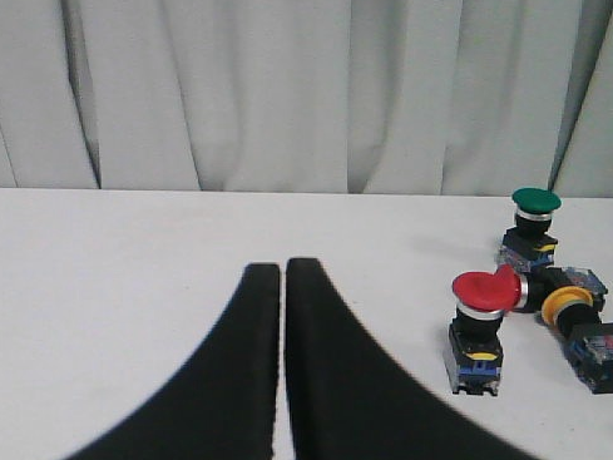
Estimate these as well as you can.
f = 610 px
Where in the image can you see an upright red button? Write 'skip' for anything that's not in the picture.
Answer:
[482, 293]
